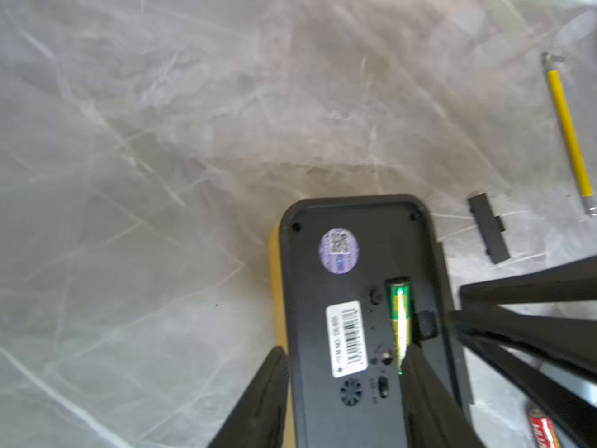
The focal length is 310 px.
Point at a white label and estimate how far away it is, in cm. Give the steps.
Position in the image: (347, 342)
Opposite edges: (329, 341), (364, 337)
Span in pixels = sqrt((364 - 329)**2 + (341 - 337)**2) = 35 px
Real span ~ 1.9 cm
Depth = focal length * real span / span in pixels = 310 * 1.9 / 35 = 16.8 cm
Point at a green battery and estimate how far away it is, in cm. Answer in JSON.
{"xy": [398, 289], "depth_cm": 17.4}
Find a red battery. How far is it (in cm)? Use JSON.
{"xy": [542, 432], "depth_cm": 22.2}
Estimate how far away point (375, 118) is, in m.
0.248
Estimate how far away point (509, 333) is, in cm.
11.6
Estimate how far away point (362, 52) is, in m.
0.261
